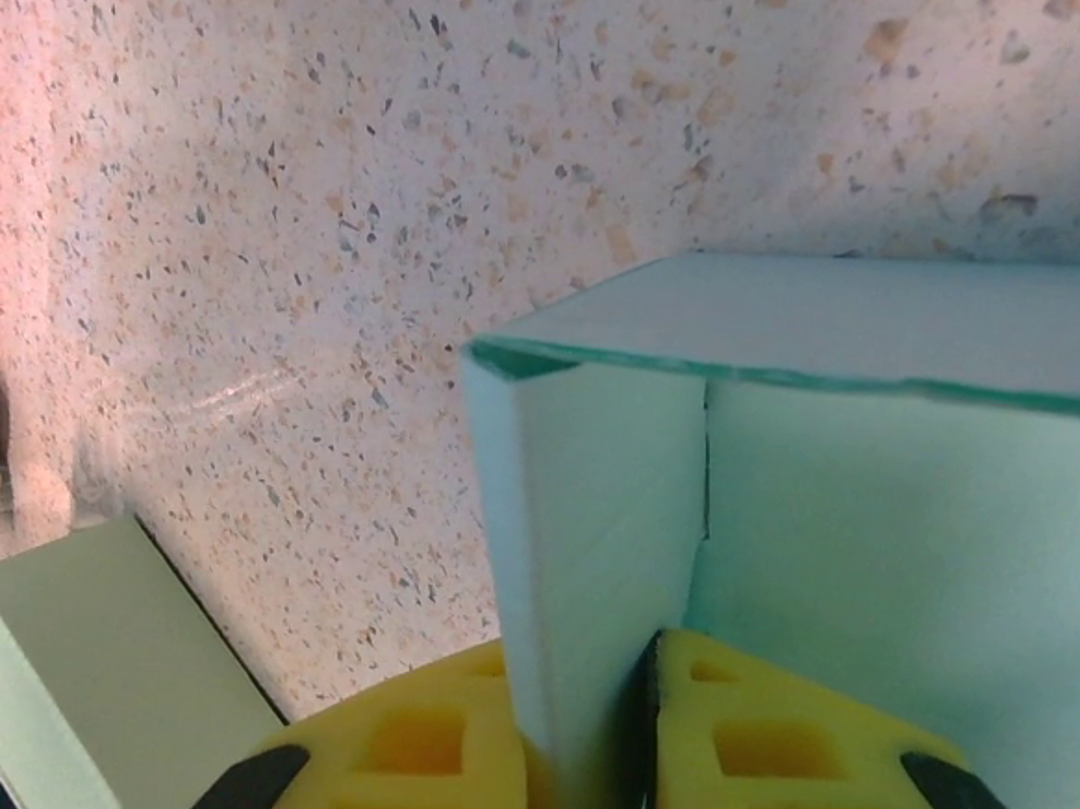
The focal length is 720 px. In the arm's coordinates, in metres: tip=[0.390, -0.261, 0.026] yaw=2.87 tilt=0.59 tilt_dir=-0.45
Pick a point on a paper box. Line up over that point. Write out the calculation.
Paper box: pixel (593, 539)
Spot straight below the gripper: (665, 605)
Error right in the image ~ 0.010 m, after correcting for the viewing angle (in raw pixels, the point is left of the landing spot)
Error up in the image ~ 0.032 m
Image right, in the arm's axes = (cos(yaw), sin(yaw)) = (cos(2.87), sin(2.87)) = (-0.963, 0.268)
Image up, in the arm's axes = (-sin(yaw), cos(yaw)) = (-0.268, -0.963)
Move = error right * image right + error up * image up = 0.010 * (-0.963, 0.268) + 0.032 * (-0.268, -0.963) = (-0.018, -0.028) m
New position = tip + move = (0.390, -0.261) + (-0.018, -0.028) = (0.372, -0.289) m
Length of the move = sqrt((-0.018)**2 + (-0.028)**2) = 0.033 m
Lined up to begin with (within 0.02 m)? 0.033 >= 0.02, so no
